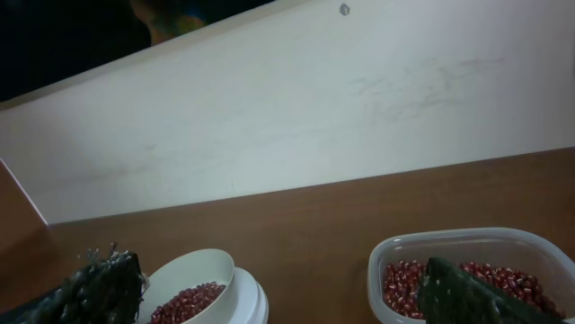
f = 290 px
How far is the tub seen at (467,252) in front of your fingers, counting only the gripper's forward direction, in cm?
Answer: 16.0cm.
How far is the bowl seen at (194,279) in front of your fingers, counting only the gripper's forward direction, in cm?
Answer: 20.8cm.
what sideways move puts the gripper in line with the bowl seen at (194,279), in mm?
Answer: 119mm to the left.
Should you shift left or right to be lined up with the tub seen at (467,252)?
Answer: Right.
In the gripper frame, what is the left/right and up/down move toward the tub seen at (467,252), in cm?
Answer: 18.5cm to the right / 13.6cm down.
